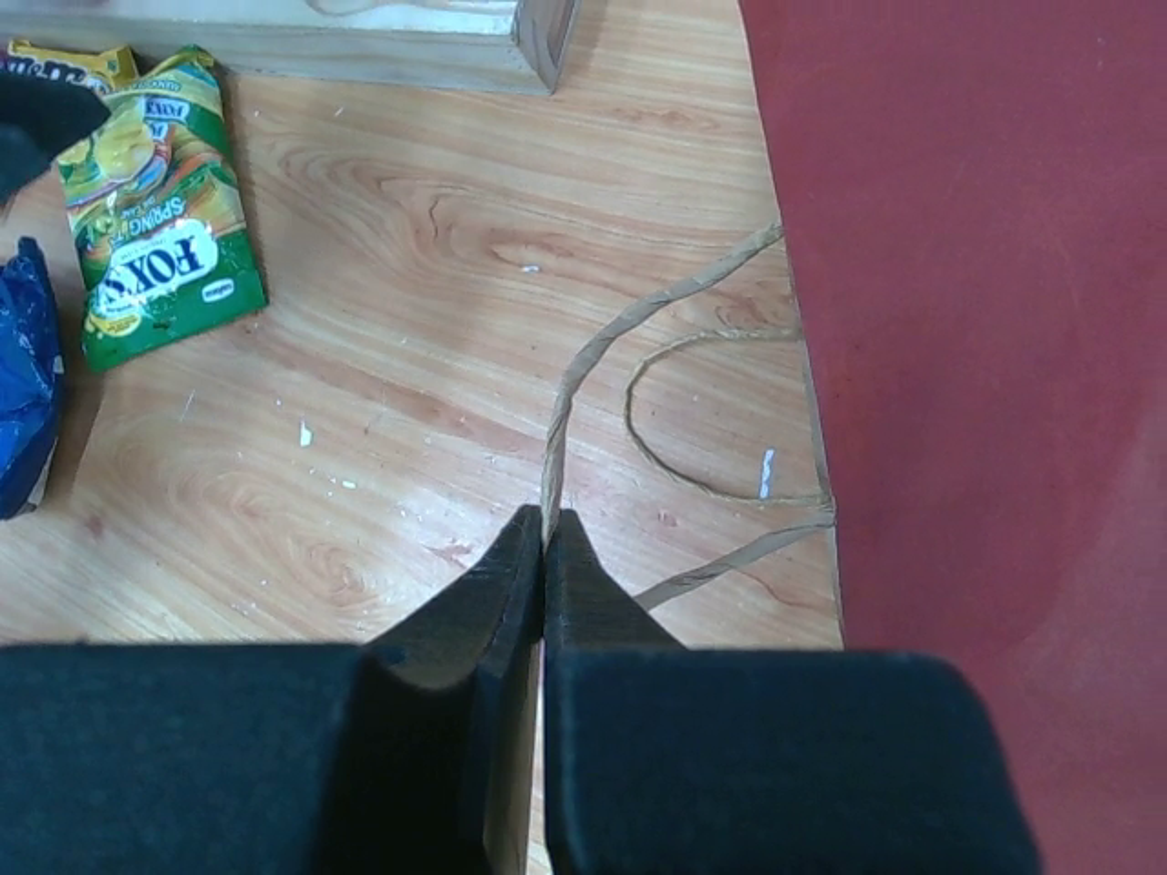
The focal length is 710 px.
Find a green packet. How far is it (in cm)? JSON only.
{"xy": [152, 183], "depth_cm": 42.2}
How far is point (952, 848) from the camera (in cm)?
2.8
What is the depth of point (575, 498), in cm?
34.1
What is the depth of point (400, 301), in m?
0.39
